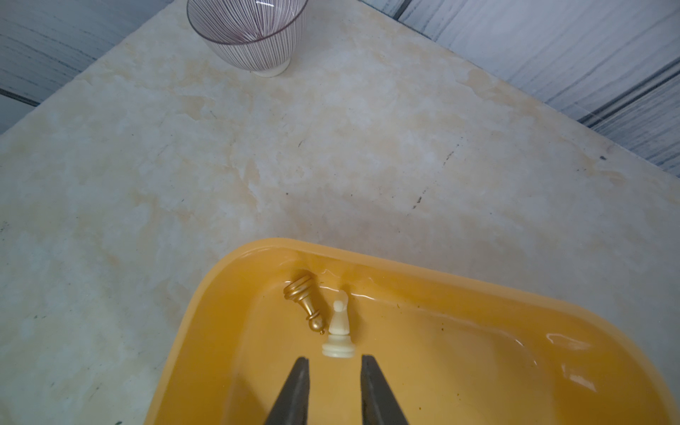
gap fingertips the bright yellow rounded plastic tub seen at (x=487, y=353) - 5.4 in
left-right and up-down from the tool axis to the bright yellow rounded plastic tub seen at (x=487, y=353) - 4.3 in right / 2.7 in down
